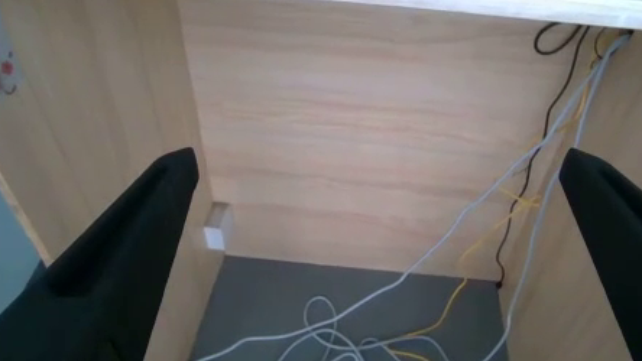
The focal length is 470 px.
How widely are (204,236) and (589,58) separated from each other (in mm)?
856

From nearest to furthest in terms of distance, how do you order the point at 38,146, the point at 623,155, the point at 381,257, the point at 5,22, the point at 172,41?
the point at 5,22 → the point at 38,146 → the point at 623,155 → the point at 172,41 → the point at 381,257

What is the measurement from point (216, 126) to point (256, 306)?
1.550 feet

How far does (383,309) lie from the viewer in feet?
3.869

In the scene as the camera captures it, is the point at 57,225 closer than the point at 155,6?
Yes

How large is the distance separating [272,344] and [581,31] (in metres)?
0.915

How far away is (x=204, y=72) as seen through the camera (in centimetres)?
90.5

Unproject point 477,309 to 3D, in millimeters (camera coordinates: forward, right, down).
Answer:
(1168, 390, 320)

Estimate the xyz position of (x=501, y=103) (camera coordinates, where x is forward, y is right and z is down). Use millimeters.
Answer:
(876, 336, -144)

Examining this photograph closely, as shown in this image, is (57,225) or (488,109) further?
(488,109)

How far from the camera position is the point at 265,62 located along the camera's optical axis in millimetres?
875

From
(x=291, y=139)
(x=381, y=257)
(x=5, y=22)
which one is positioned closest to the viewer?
(x=5, y=22)

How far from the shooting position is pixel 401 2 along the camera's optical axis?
27.5cm

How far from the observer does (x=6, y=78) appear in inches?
17.44

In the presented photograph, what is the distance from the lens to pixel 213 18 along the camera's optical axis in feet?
2.714

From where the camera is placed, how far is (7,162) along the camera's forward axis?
0.459 metres

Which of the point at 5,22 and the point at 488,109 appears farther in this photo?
the point at 488,109

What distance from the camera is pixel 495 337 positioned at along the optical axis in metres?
1.126

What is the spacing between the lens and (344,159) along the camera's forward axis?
1.013 m

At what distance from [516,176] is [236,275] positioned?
0.725 m

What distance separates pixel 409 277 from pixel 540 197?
39.9 centimetres

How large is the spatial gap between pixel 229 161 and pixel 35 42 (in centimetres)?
58.9

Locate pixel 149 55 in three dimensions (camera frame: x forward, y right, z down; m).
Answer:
(0.740, -0.258, -0.189)
